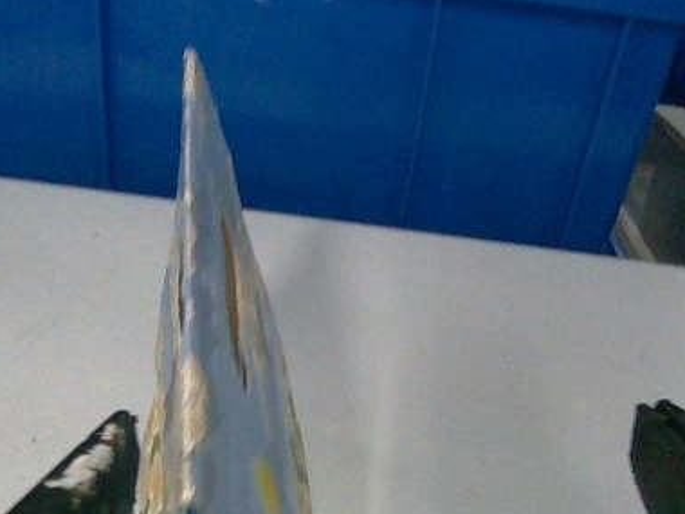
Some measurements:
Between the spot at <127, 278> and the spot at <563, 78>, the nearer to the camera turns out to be the spot at <127, 278>.
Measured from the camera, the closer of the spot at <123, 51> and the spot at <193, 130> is the spot at <193, 130>.
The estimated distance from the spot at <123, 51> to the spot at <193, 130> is 30.8 cm.
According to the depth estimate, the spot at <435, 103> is 41.7 cm from the camera.
